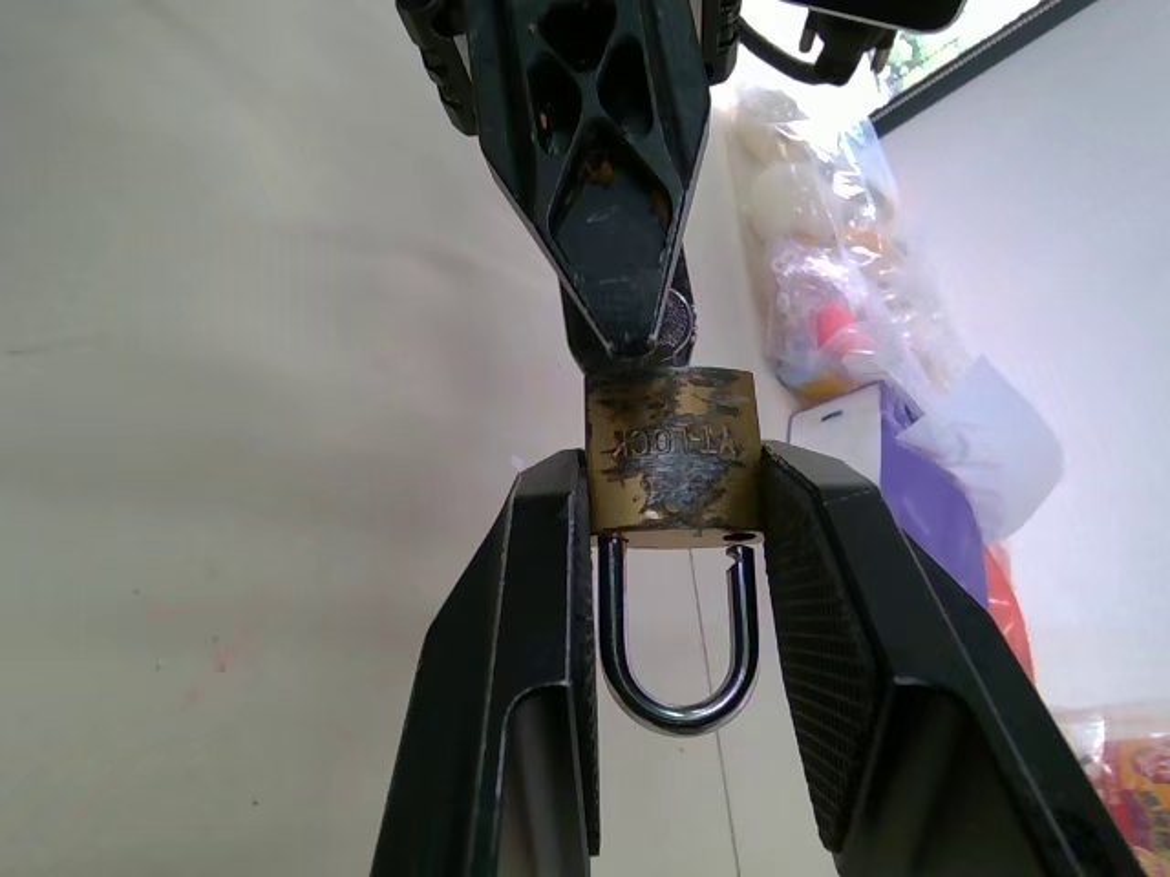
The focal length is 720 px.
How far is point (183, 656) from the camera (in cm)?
14.9
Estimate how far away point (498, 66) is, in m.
0.088
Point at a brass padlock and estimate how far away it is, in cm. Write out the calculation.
Position in the image: (671, 433)
Opposite edges: (587, 457), (759, 457)
Size in the image = 759 - 587 = 172 px
True size ≈ 2.3 cm
Distance = focal length * true size / size in the image = 720 * 2.3 / 172 = 9.6 cm
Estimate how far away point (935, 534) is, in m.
0.385
